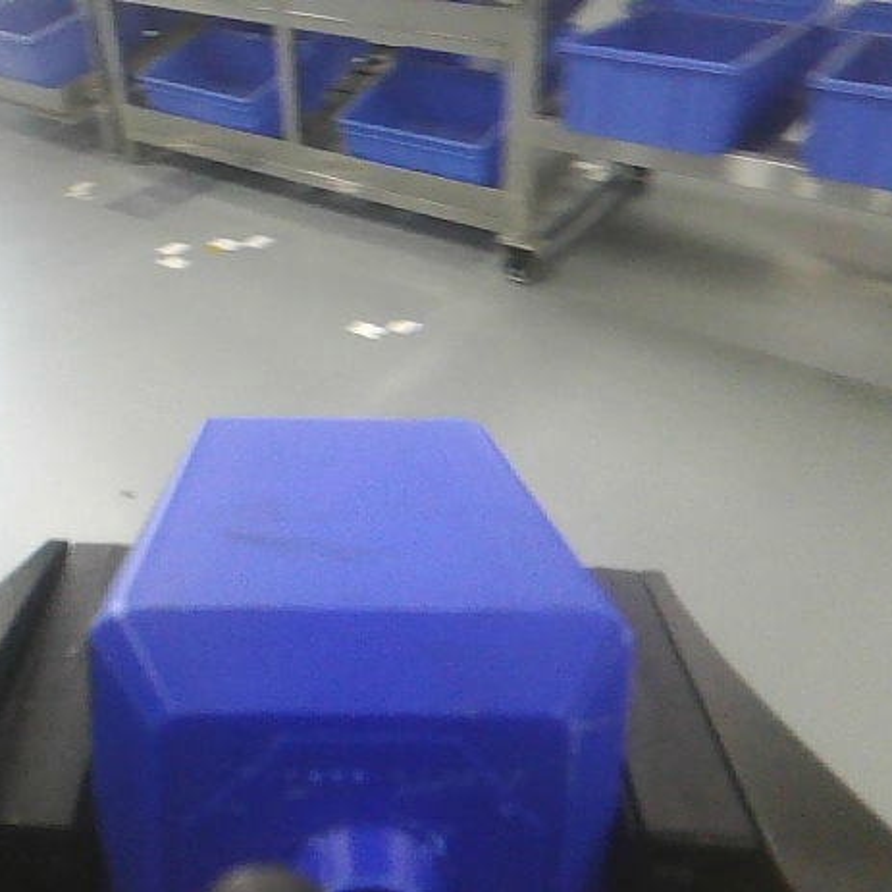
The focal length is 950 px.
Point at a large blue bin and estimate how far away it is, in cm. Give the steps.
Location: (361, 663)
Opposite edges: (91, 672), (627, 672)
Span in pixels = 627 - 91 = 536 px
Actual span ≈ 4.5 cm
Distance from the camera = focal length * actual span / span in pixels = 950 * 4.5 / 536 = 8.0 cm
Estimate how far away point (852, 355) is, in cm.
185.8
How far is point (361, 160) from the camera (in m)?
2.37
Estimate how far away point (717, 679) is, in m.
0.10
